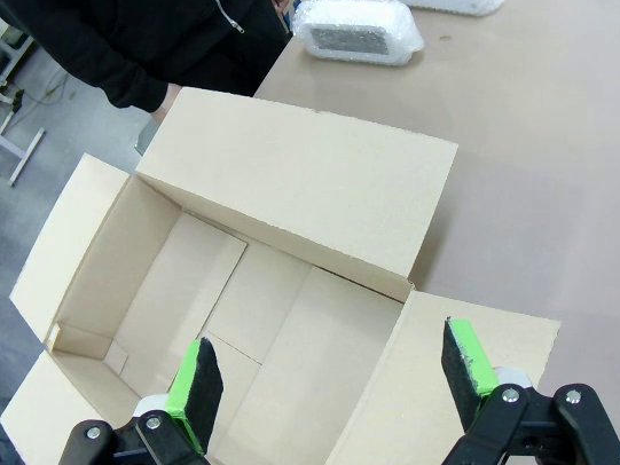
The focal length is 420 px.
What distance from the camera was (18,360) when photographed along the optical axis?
182.1cm

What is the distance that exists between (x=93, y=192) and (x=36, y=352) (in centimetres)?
187.9

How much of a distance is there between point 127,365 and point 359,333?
313mm

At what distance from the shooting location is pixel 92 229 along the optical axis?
0.457m

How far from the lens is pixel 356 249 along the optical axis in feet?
1.088

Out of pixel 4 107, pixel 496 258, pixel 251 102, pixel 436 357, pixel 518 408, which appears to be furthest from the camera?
pixel 4 107

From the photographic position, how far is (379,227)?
33.0 centimetres

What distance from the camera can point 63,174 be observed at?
7.306 ft

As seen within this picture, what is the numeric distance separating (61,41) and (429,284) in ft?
2.174

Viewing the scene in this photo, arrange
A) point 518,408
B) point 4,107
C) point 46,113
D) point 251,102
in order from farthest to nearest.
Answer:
point 4,107, point 46,113, point 251,102, point 518,408

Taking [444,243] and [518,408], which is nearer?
[518,408]

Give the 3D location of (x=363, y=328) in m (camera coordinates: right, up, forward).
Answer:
(0.054, -0.097, 0.409)

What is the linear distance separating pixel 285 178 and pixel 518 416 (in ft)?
1.050

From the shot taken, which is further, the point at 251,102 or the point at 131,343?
the point at 131,343

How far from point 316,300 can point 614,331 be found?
314 millimetres

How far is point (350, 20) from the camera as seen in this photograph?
1.565 feet

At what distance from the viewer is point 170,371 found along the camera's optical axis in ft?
1.541

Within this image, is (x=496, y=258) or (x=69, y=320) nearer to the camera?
(x=496, y=258)

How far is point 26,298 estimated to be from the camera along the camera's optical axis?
0.465 m

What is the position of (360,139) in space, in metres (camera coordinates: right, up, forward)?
(0.045, 0.083, 0.362)

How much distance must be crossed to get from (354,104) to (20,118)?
3.497 m

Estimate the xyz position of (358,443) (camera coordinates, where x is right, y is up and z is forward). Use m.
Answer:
(0.035, -0.156, 0.277)

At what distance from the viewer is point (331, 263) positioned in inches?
15.74
